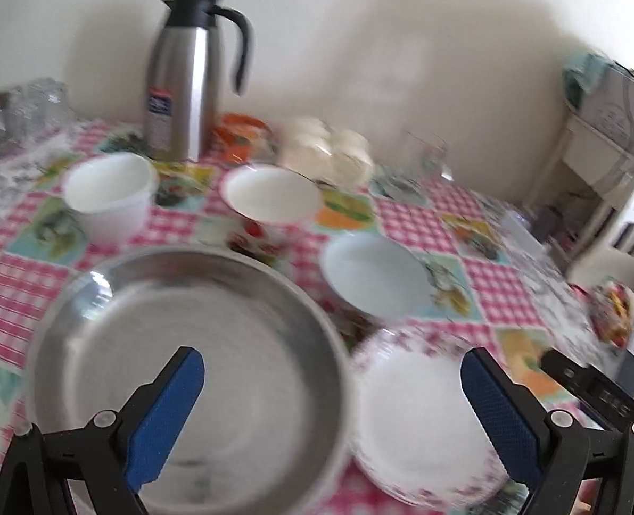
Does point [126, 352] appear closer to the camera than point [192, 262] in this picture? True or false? True
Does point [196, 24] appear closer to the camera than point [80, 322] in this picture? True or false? False
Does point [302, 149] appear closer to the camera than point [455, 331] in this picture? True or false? False
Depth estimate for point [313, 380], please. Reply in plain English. Estimated at 233 mm.
